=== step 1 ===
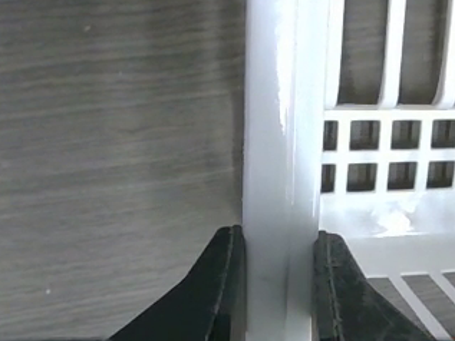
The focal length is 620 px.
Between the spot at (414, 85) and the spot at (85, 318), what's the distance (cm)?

About 18 centimeters.

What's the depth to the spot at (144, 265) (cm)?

About 29 centimeters.

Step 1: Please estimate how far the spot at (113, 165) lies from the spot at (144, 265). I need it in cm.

About 5 centimeters.

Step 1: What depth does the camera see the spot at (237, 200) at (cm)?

About 29 centimeters.

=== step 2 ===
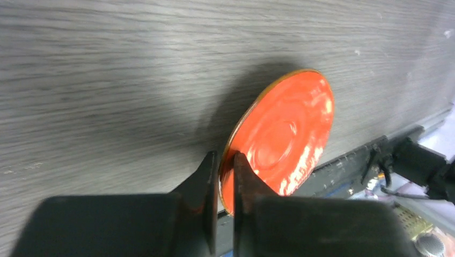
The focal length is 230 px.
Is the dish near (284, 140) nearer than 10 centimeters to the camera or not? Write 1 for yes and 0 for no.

0

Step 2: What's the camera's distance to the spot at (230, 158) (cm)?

About 14 centimeters.

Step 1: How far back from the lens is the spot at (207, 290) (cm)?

About 10 centimeters.

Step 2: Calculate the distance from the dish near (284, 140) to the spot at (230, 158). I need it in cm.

About 5 centimeters.

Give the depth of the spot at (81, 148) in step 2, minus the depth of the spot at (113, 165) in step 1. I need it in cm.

-17 centimeters.

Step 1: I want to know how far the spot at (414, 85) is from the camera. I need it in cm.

About 27 centimeters.

